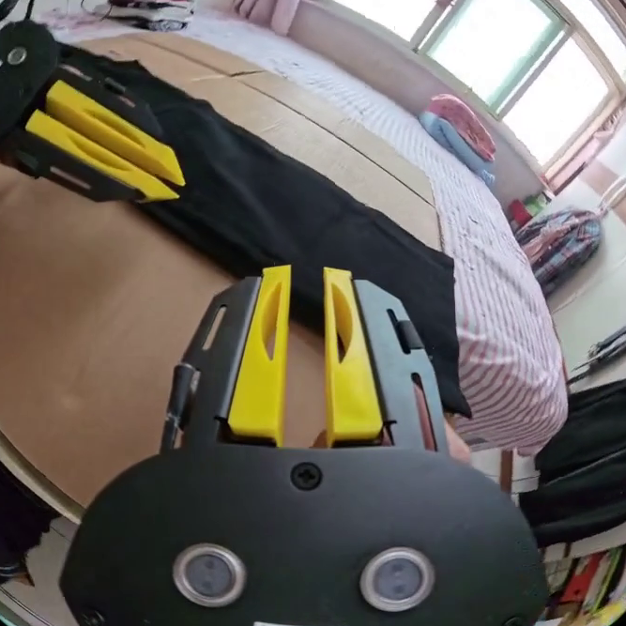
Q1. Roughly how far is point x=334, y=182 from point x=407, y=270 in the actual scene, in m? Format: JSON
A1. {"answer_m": 0.242}

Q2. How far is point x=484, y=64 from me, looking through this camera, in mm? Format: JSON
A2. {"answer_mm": 1679}

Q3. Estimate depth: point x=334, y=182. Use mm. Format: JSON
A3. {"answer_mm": 513}

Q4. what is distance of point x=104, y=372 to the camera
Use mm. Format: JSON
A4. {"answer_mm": 189}

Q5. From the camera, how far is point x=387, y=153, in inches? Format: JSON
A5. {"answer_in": 33.1}

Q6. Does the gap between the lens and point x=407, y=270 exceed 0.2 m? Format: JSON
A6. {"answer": true}

